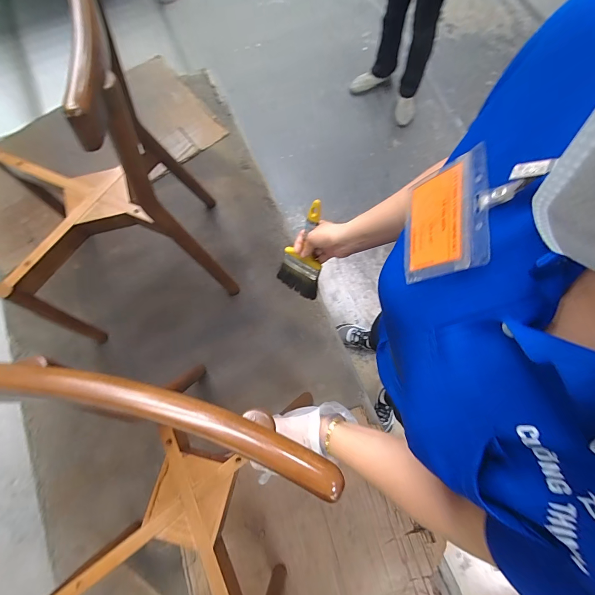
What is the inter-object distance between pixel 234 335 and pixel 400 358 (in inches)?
30.48

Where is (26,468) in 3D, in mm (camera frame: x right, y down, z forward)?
(-1169, 739, 1358)

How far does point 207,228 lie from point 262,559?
1045 millimetres

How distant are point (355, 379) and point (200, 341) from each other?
52.4cm

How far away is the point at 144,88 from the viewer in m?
1.336

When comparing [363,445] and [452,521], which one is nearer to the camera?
[452,521]

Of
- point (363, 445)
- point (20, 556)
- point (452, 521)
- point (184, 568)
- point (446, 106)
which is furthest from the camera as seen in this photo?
point (446, 106)

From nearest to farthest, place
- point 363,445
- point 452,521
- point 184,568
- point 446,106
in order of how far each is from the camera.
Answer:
point 452,521 < point 363,445 < point 184,568 < point 446,106

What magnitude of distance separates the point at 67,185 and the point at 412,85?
1620mm

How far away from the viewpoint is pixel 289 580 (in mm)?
900

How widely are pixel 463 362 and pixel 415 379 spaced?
7.5 cm

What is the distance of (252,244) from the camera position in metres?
1.154

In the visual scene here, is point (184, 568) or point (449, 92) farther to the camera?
point (449, 92)

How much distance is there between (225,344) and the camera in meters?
1.037

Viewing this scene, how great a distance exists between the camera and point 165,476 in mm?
580

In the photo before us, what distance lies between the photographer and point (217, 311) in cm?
106.2

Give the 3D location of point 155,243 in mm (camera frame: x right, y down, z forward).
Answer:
(-511, -193, 1128)

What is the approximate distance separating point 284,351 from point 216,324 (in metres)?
0.243

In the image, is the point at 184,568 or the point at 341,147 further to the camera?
the point at 341,147

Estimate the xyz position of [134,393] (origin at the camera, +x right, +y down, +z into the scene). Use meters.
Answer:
(-0.149, 0.088, 0.286)

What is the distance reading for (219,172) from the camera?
1.208 metres

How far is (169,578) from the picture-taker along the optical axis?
89.5 cm

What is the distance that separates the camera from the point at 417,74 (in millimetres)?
1547
